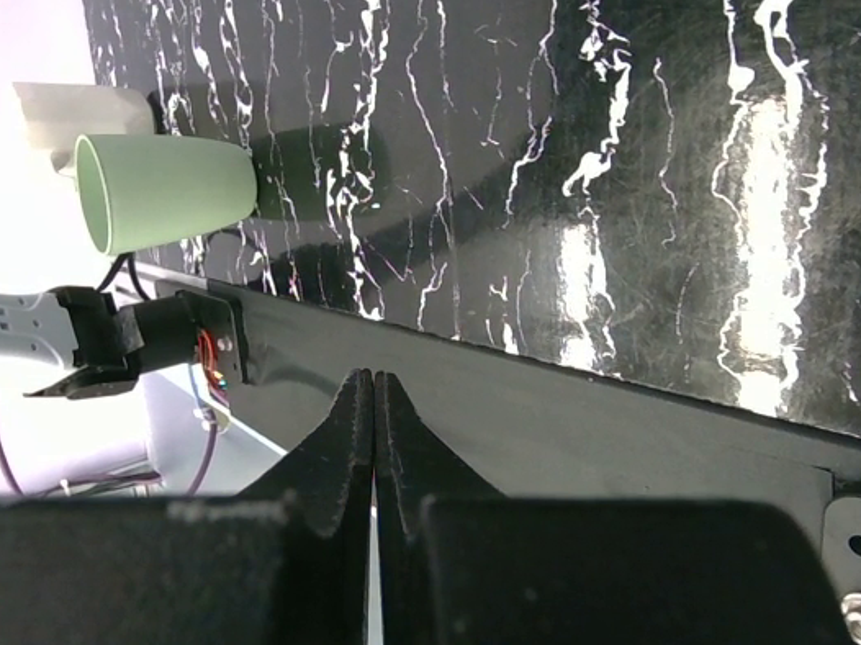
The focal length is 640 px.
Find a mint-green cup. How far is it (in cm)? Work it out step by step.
Location: (154, 190)
Endpoints: (79, 194), (256, 194)
Span in the image = 256 - 79 = 177 px
Physical span ≈ 12.0 cm
Depth = focal length · physical span / span in the image = 640 · 12.0 / 177 = 43.4 cm
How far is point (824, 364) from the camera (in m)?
0.184
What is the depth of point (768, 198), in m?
0.187
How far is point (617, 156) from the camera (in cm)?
22.3
